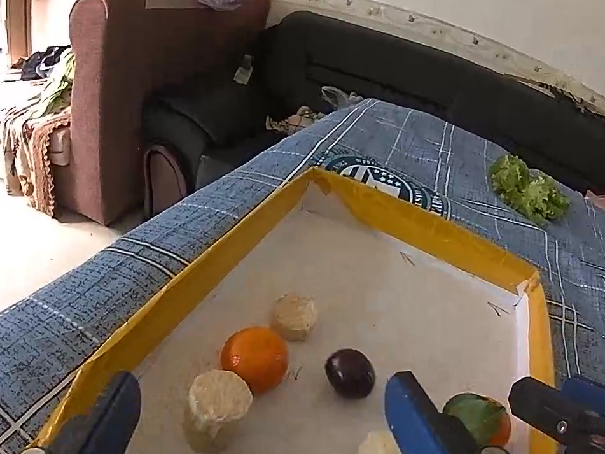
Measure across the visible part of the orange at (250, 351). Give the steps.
Physical span ≈ 3.4 cm
Endpoints: (231, 337), (283, 377)
Span in the image = sqrt((283 - 231)^2 + (377 - 337)^2) = 66 px
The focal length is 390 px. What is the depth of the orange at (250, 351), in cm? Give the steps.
Depth = focal length * physical span / span in the image = 390 * 3.4 / 66 = 20.1 cm
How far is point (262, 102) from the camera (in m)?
1.441
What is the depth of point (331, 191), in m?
0.334
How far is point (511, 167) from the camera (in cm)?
49.3
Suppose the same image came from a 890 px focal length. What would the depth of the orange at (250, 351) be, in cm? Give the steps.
Depth = focal length * physical span / span in the image = 890 * 3.4 / 66 = 45.8 cm
